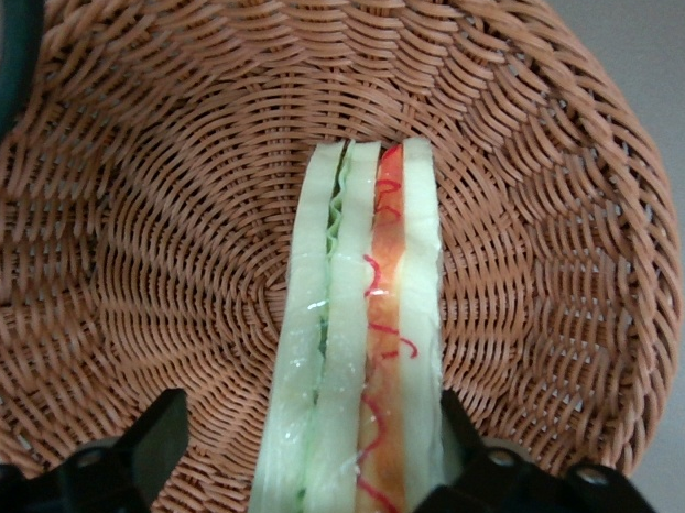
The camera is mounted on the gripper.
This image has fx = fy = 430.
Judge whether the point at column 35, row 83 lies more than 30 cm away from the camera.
no

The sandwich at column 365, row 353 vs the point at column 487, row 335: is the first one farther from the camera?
no

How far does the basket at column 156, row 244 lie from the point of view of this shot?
21.0 cm

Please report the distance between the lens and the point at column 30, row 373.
20.1 cm

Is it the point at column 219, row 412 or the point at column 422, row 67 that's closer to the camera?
the point at column 422, row 67

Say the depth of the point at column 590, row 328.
17.6 cm

